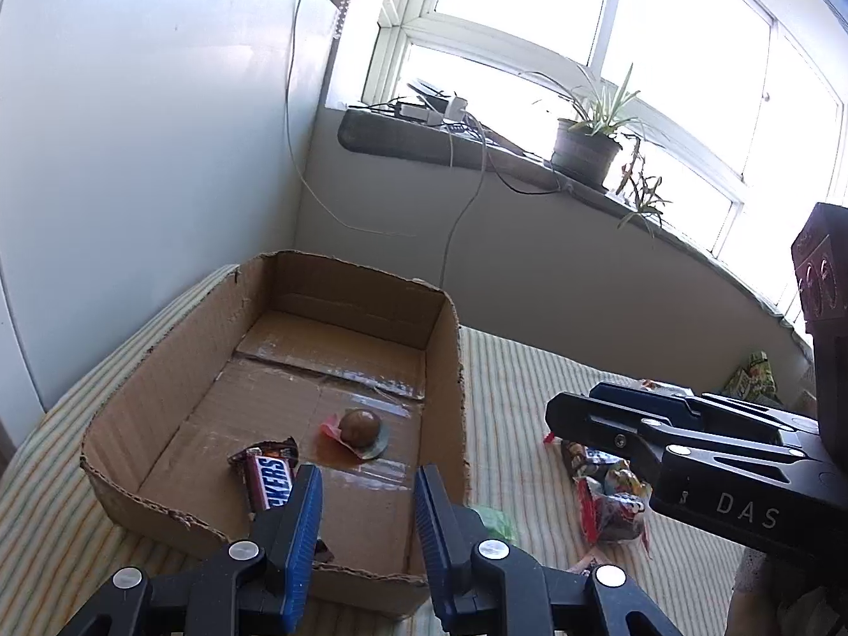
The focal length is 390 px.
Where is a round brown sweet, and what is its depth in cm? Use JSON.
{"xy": [360, 427], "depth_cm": 24.9}
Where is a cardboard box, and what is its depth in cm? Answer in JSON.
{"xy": [121, 443], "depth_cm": 17.0}
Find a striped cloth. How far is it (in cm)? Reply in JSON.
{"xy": [515, 399], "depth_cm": 34.3}
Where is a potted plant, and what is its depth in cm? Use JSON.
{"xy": [585, 150], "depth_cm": 57.1}
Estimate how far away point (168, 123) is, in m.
0.247
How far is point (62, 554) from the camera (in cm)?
14.3
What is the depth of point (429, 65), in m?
1.074
